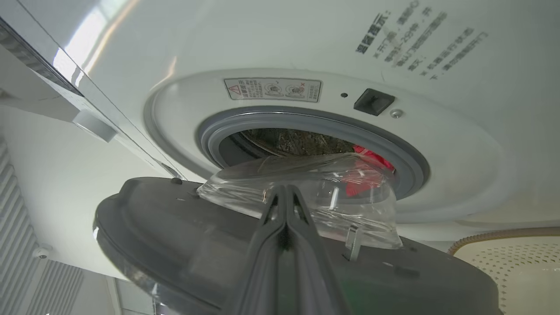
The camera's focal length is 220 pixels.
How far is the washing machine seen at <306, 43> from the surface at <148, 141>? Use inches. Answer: From the washing machine seen at <306, 43> to the surface at <148, 141> it is 11.8 inches.
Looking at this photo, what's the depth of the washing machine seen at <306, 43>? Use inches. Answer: From the viewpoint of this photo, the washing machine seen at <306, 43> is 4.2 inches away.
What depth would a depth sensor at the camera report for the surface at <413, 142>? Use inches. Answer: The surface at <413, 142> appears at a camera distance of 7.7 inches.
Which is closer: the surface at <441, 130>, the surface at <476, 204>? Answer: The nearer to the camera, of the surface at <441, 130> and the surface at <476, 204>, is the surface at <441, 130>.
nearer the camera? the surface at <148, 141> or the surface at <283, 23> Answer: For the surface at <148, 141> versus the surface at <283, 23>, closer to the camera is the surface at <283, 23>.
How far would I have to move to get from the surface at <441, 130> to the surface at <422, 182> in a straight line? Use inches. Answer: The surface at <441, 130> and the surface at <422, 182> are 4.1 inches apart.
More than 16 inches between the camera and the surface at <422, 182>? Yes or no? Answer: No.
